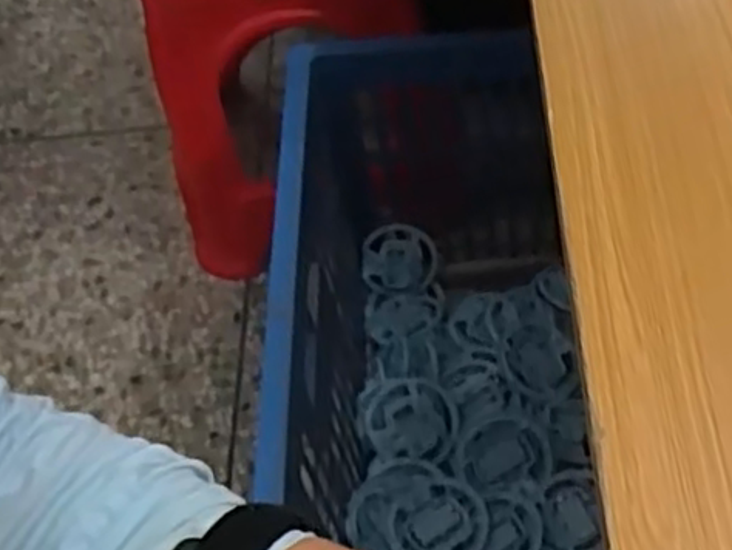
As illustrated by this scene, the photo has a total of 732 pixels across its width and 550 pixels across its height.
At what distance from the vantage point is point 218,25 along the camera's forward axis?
1089mm

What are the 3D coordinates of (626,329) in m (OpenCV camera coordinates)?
(0.117, 0.025, 0.407)

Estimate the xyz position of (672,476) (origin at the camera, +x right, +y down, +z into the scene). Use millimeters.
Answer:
(124, 81, 364)

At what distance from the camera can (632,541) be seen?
0.351 metres

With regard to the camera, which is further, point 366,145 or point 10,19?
point 10,19

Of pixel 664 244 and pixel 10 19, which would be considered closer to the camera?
pixel 664 244

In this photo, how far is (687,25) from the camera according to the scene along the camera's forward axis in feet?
1.715

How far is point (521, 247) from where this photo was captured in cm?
122.8

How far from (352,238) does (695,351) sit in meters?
0.869

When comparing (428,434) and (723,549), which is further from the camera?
(428,434)

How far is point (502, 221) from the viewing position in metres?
1.226

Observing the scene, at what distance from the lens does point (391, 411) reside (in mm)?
1032

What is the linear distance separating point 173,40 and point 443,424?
556 mm

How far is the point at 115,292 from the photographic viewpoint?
1.347 m

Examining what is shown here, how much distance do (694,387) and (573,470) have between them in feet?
2.128

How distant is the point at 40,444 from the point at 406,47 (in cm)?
72.6

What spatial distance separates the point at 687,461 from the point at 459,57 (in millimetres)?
684

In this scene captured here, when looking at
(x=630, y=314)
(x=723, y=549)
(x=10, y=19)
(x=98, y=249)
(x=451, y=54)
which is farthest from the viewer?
(x=10, y=19)

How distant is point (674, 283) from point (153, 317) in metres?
1.004

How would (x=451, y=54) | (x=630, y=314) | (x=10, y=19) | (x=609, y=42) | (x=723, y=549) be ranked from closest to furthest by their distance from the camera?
(x=723, y=549), (x=630, y=314), (x=609, y=42), (x=451, y=54), (x=10, y=19)

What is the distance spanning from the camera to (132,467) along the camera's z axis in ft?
1.052

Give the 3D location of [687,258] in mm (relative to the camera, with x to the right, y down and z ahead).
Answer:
(154, -8, 428)

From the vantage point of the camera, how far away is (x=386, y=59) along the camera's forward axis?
98.7 centimetres
